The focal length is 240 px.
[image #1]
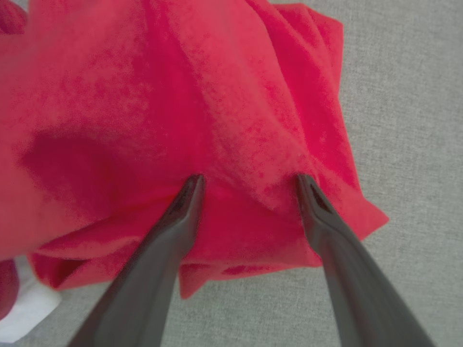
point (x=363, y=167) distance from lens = 0.13 metres
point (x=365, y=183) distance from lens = 0.13 metres
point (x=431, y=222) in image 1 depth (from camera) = 0.14 metres
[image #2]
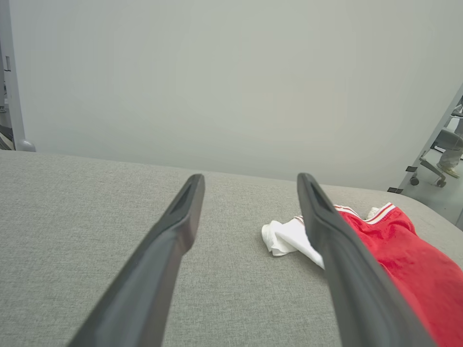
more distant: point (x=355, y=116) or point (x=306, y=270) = Point (x=355, y=116)
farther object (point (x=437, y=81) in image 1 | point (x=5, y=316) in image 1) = Point (x=437, y=81) in image 1
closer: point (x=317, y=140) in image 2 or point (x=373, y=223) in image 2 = Point (x=373, y=223) in image 2
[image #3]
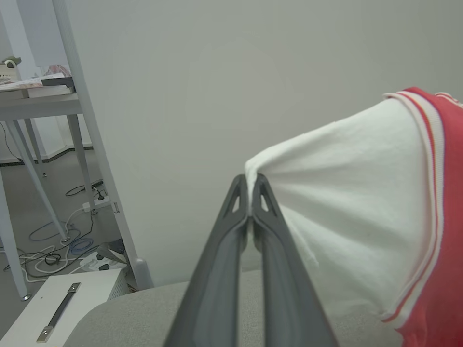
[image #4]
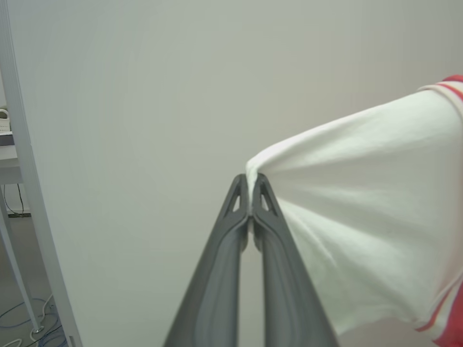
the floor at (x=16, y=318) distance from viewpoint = 1.09 metres
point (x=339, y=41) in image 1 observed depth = 0.13 metres
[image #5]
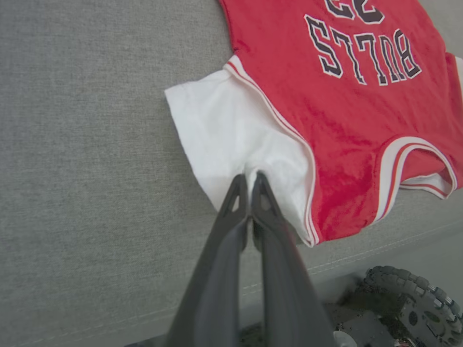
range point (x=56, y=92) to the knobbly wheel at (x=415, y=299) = 0.61 metres
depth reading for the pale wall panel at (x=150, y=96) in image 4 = 0.32 metres
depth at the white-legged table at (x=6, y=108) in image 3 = 0.69 metres
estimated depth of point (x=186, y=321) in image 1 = 0.14 metres
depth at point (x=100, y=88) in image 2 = 0.59 metres
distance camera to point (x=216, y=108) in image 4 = 0.31 metres
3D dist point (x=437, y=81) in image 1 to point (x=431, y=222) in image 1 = 0.09 metres
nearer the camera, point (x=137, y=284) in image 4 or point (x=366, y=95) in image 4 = Point (x=366, y=95) in image 4
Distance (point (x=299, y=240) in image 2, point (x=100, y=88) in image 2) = 0.59 metres
